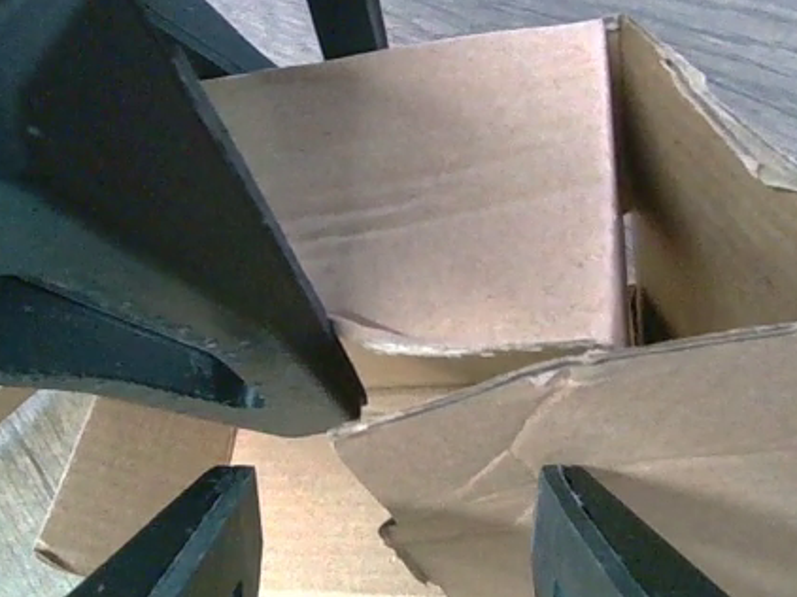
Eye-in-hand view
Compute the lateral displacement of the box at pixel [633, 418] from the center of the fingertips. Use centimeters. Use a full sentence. The sideways correction needed to align the end effector with the box at pixel [633, 418] is 2.7 centimeters to the right.
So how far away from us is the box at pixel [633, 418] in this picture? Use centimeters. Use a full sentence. From the viewpoint of this photo, the box at pixel [633, 418] is 8.3 centimeters away.
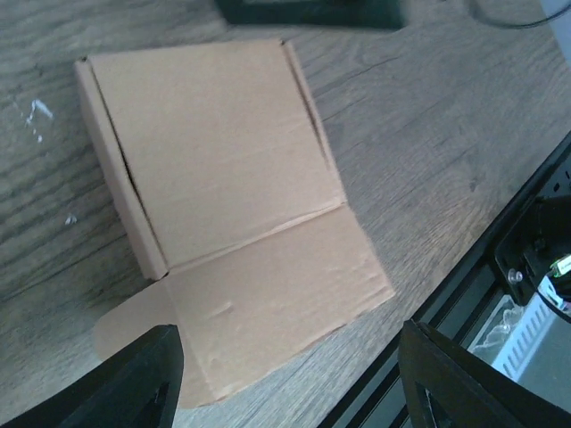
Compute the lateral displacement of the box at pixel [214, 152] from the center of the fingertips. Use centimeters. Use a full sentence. The sideways correction needed to align the end effector with the box at pixel [214, 152] is 3.6 centimeters to the left.
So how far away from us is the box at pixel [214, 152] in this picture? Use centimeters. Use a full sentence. From the viewpoint of this photo, the box at pixel [214, 152] is 16.7 centimeters away.
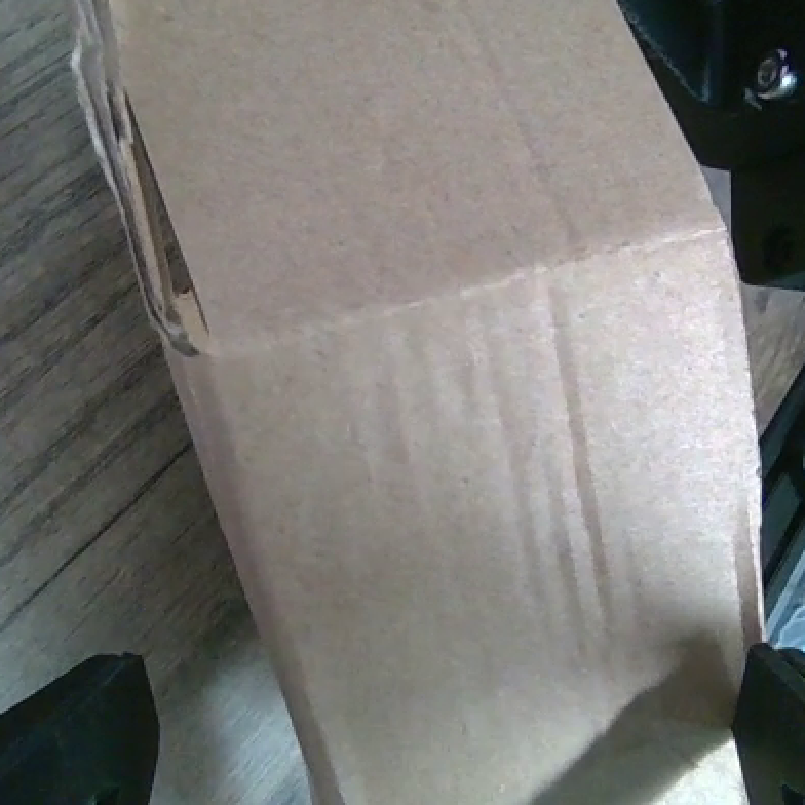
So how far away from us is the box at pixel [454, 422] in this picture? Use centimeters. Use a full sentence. From the viewpoint of this photo, the box at pixel [454, 422] is 7.5 centimeters away.
